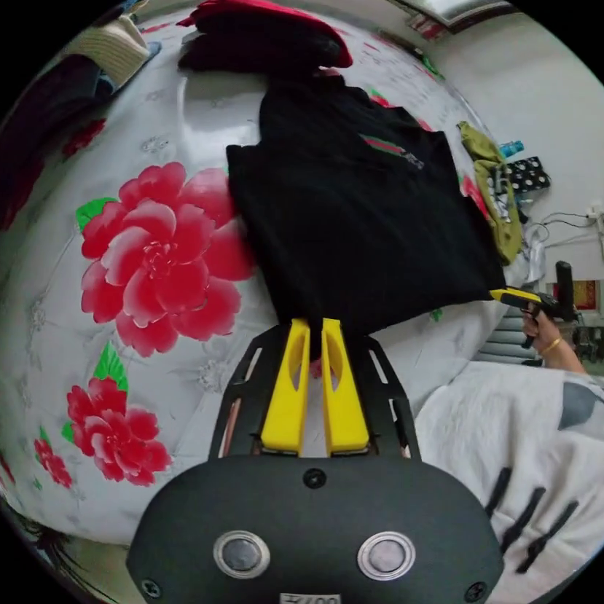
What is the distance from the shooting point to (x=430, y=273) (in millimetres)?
298

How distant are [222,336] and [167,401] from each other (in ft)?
0.329

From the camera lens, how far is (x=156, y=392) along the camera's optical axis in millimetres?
182

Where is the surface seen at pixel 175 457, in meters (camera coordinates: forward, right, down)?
(0.175, -0.159, 0.180)

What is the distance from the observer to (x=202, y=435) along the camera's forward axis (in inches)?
7.56

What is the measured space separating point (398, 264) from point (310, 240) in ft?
0.445

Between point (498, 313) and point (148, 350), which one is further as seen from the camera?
point (498, 313)

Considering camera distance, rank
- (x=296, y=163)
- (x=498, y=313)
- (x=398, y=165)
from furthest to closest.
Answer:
1. (x=498, y=313)
2. (x=398, y=165)
3. (x=296, y=163)

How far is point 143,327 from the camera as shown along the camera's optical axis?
0.606 feet

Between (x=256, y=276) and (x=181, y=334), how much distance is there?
0.105 m

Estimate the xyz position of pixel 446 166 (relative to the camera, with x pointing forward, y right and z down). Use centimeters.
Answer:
(38.5, 36.1, -36.4)

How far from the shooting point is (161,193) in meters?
0.201

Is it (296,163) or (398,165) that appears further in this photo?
(398,165)

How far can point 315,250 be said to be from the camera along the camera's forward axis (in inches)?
9.53

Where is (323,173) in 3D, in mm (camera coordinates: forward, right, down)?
(271, 29, -190)

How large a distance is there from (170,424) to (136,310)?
0.434 ft

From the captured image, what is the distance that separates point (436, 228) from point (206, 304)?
0.408 meters

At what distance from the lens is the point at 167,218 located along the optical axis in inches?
7.97

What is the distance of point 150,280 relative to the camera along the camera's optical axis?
19.2cm

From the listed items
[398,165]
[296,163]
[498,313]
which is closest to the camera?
[296,163]

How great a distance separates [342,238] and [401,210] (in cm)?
14.7

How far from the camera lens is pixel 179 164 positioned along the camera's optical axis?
210 millimetres

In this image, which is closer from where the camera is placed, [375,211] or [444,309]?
[375,211]
